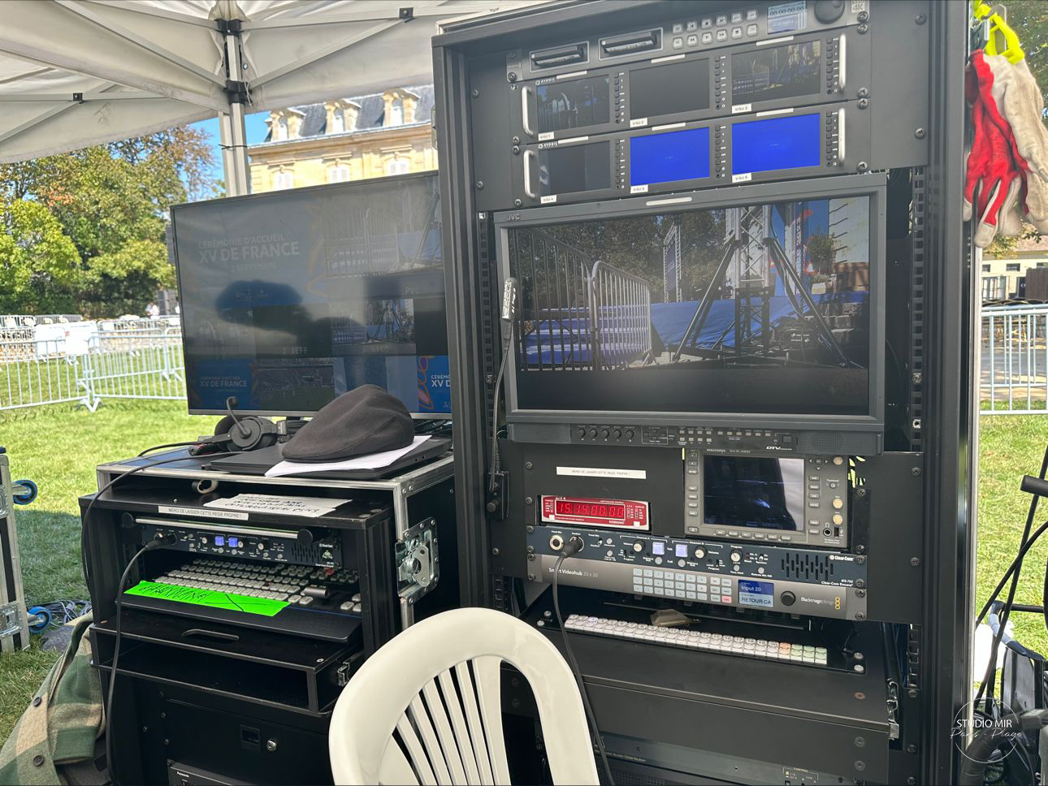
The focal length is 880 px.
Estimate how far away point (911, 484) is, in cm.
117.1
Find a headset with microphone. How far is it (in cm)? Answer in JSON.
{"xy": [238, 433], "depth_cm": 167.5}
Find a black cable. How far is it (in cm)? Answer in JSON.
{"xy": [495, 408], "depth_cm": 134.9}
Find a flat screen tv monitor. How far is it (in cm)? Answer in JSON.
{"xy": [702, 306], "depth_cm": 123.2}
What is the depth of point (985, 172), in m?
1.129
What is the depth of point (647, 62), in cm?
122.8
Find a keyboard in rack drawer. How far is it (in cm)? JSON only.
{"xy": [698, 639], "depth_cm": 130.7}
